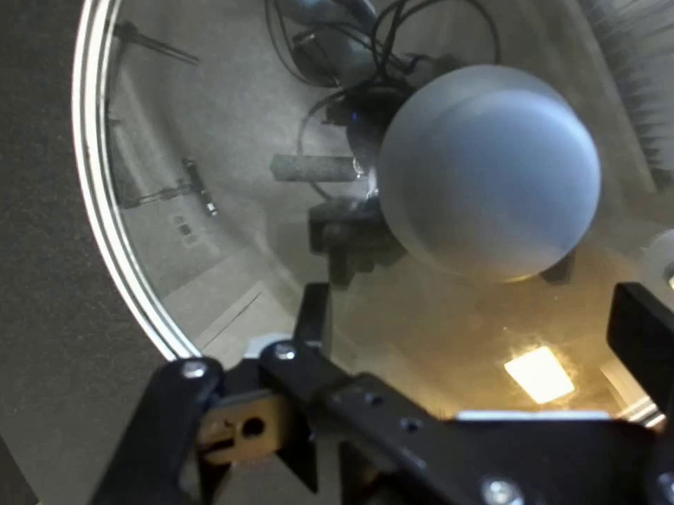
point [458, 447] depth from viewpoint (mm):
76
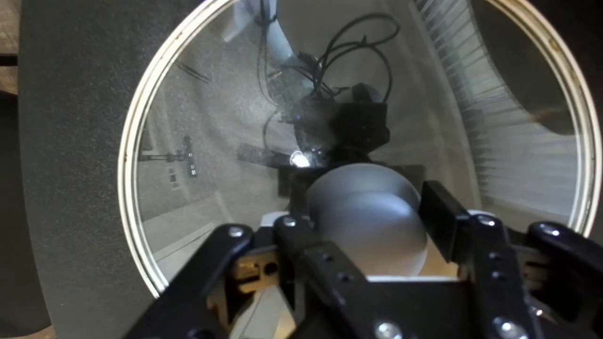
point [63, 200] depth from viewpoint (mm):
217
